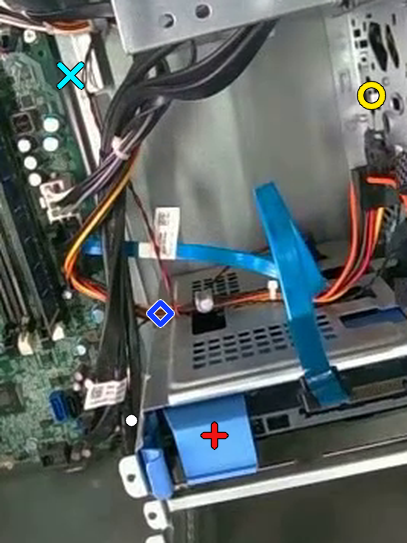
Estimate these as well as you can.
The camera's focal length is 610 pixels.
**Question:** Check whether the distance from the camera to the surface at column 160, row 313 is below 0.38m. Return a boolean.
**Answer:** True

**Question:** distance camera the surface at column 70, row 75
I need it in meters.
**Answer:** 0.31m

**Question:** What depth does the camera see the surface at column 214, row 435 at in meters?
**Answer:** 0.21m

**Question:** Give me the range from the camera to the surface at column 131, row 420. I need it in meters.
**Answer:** 0.30m

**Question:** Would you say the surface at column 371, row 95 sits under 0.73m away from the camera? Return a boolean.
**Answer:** True

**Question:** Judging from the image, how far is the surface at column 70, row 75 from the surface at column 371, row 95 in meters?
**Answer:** 0.15m

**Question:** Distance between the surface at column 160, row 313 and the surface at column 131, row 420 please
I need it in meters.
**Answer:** 0.06m

